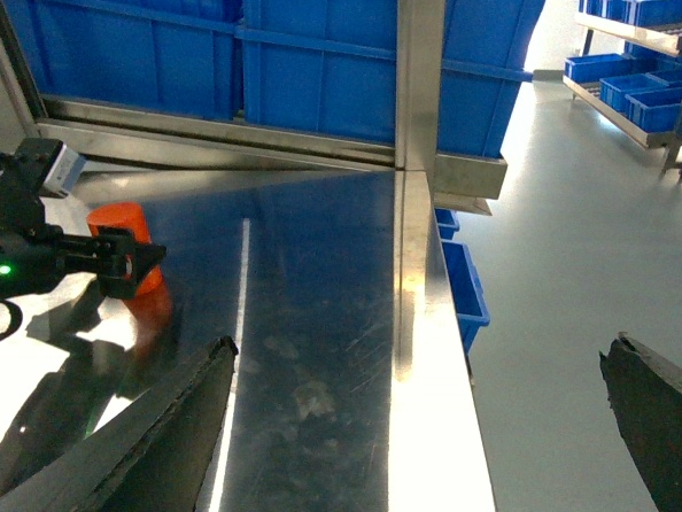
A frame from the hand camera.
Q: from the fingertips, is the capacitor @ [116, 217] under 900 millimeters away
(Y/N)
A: Y.
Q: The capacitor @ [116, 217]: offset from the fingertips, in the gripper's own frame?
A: Left by 251 millimeters, down by 119 millimeters, forward by 301 millimeters.
